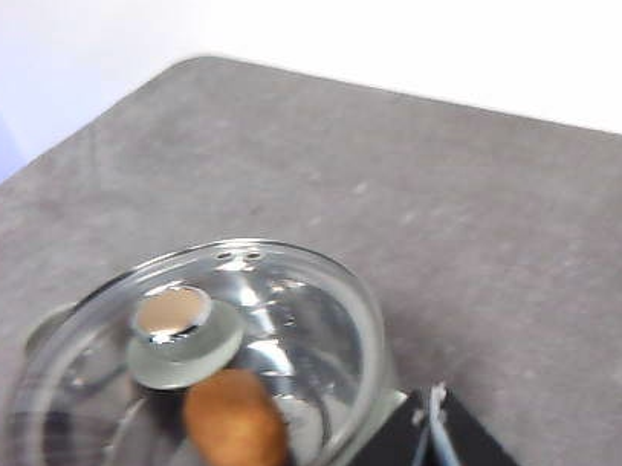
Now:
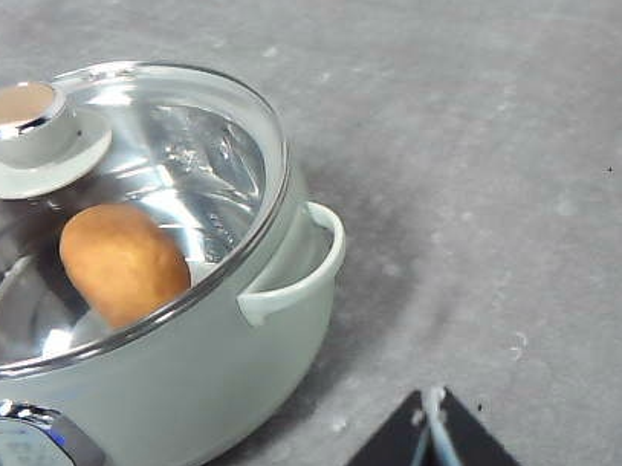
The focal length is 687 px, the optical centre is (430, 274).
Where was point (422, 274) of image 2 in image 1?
hidden
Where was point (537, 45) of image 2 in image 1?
[602, 200]
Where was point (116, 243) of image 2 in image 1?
[233, 412]
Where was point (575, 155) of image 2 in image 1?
out of view
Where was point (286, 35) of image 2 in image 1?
[374, 172]
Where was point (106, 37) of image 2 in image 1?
[215, 161]
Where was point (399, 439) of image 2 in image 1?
on the gripper
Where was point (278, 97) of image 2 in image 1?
[365, 235]
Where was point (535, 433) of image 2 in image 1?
out of view
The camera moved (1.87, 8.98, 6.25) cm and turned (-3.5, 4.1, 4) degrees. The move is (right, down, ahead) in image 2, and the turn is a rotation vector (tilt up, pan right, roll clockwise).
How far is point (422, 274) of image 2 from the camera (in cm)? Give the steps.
Match in image 1: hidden, so can't triangulate
Depth ≈ 49.6 cm
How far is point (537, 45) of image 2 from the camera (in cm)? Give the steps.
Match in image 1: (602, 200)
Lens distortion: small
Corrected for the turn = (602, 200) rotated by (3.5, -4.1, -4) degrees = (545, 149)
Shift in y = 149 − 45 = 104 px
Pixels from centre = 149 − 274 = -125 px
Depth = (focal length × move down − pixels from centre × move ahead) ÷ shift = (687 × 8.98 − (-125) × 6.25) ÷ 104 = (6169.26 − (-781.25)) ÷ 104 = 6950.51 ÷ 104 = 66.8 cm
